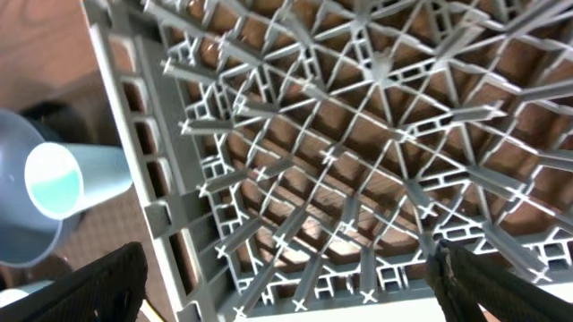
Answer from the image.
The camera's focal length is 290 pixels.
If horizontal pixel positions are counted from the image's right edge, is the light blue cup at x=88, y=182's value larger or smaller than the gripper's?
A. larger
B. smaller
A. larger
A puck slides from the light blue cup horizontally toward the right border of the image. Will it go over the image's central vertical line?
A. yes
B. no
A. yes
